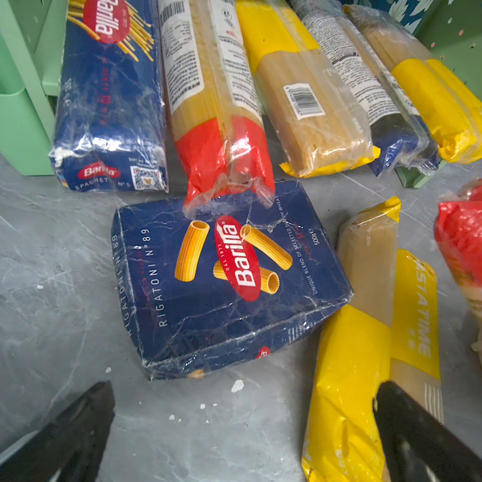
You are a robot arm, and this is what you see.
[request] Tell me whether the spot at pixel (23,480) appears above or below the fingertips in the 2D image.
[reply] below
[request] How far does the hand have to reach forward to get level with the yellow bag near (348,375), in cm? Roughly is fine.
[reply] 10 centimetres
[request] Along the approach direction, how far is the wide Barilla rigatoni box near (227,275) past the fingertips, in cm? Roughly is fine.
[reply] 14 centimetres
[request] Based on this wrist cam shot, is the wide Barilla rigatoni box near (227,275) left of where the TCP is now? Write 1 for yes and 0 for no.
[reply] 1
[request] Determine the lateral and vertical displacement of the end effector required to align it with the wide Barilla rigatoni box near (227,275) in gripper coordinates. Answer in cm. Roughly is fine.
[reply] 1 centimetre to the left / 5 centimetres down
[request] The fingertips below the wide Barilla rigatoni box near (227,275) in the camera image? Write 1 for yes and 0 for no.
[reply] 1
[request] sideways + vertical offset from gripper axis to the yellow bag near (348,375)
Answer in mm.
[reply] 93 millimetres to the right / 120 millimetres down
